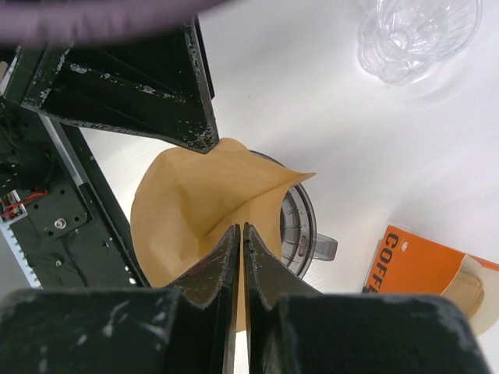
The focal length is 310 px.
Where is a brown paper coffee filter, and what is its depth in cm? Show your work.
Location: (191, 195)
Edges: (131, 226), (290, 187)
Apparent size = sqrt((290 - 131)**2 + (226 - 187)**2) = 164 px
Actual size ~ 9.2 cm
Depth = focal length * actual size / apparent size = 310 * 9.2 / 164 = 17.4 cm
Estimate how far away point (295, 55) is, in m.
0.396
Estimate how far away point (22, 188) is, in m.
0.375
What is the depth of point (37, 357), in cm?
2.9
